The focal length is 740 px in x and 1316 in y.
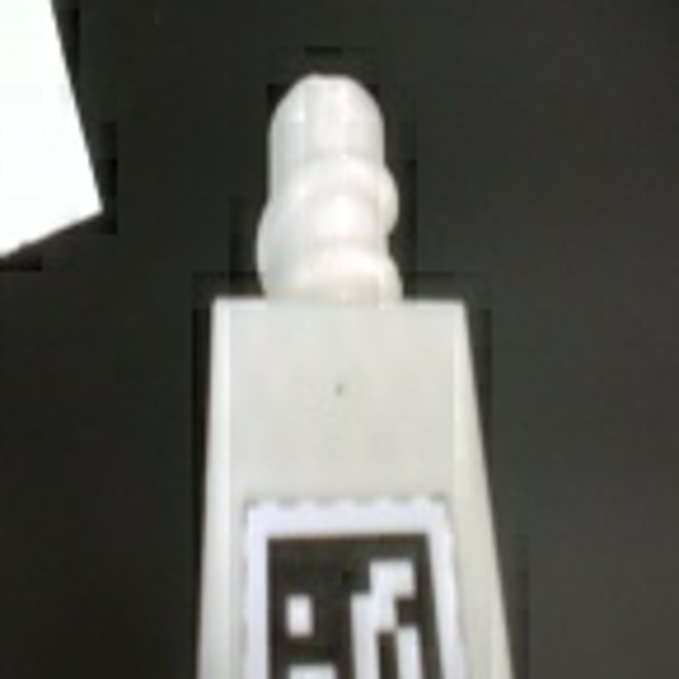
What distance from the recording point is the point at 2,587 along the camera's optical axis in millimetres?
175

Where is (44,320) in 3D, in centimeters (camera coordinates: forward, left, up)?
(20.3, 8.2, 0.3)

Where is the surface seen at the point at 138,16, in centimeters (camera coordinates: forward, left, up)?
(25.0, 6.8, 6.1)

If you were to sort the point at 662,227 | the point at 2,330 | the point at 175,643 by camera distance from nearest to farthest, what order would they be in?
the point at 175,643 < the point at 2,330 < the point at 662,227

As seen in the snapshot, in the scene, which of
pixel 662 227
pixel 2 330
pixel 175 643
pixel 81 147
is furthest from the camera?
pixel 662 227

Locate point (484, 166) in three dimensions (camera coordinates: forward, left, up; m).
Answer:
(0.249, -0.048, 0.032)

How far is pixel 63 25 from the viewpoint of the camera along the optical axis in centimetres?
24.3

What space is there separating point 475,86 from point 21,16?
154mm

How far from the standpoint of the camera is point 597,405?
0.726 ft

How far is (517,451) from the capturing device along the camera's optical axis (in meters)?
0.211

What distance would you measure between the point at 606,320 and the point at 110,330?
0.150 meters

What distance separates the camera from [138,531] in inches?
7.28

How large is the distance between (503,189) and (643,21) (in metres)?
0.085

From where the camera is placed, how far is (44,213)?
0.215m

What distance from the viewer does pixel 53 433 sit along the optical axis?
191mm

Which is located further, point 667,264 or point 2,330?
point 667,264

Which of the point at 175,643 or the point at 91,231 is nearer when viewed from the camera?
the point at 175,643

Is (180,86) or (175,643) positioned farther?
(180,86)

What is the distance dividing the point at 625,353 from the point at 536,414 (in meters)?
0.034

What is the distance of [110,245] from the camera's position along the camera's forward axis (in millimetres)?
215

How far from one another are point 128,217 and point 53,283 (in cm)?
2.5

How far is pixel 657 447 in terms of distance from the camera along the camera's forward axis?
219mm

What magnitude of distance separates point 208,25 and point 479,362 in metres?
0.113
